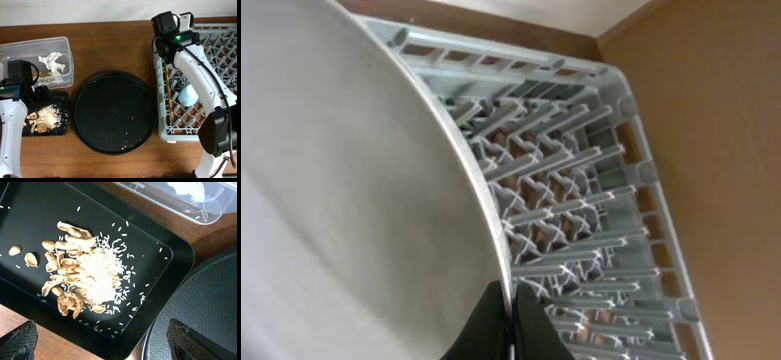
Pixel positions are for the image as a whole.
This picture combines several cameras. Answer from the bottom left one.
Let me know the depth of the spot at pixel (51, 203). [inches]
Approx. 8.4 inches.
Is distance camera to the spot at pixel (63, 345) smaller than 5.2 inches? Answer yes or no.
No.
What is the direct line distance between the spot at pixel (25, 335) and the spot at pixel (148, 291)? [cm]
Approx. 19.3 centimetres.
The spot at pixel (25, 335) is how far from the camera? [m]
Approx. 0.077 metres.
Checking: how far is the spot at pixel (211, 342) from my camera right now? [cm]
Approx. 6.9 centimetres.
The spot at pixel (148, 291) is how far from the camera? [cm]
Approx. 24.6 centimetres.
